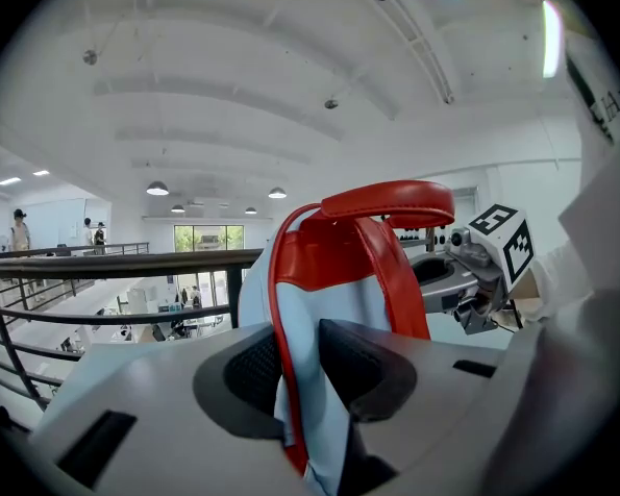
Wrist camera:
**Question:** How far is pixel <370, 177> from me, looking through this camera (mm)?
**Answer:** approximately 3977 mm

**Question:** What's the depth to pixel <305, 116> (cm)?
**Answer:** approximately 303.2 cm

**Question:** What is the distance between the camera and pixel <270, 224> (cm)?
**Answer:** approximately 822.9 cm

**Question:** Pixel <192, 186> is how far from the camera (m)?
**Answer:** approximately 5.444 m

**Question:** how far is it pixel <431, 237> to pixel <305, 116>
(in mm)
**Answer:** approximately 3788 mm

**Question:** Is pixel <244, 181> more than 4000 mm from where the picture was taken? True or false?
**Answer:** true

